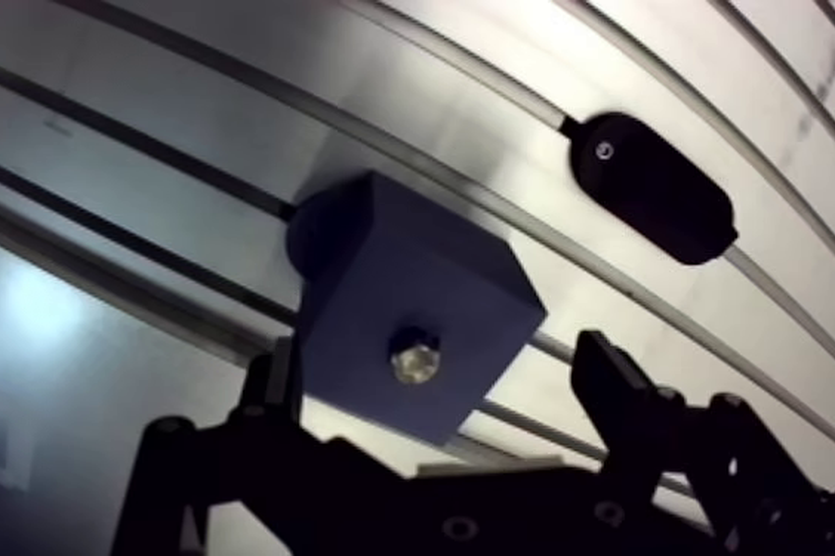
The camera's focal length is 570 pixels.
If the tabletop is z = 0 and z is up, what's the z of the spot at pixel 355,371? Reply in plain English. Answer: It's 7.0 cm up.
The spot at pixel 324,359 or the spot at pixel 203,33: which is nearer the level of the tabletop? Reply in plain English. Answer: It's the spot at pixel 203,33.
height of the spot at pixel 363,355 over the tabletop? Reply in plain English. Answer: Its height is 7.0 cm.
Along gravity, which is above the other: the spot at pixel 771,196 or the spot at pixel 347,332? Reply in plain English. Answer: The spot at pixel 347,332 is higher.
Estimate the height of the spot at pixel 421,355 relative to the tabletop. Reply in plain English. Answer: It's 8.0 cm up.
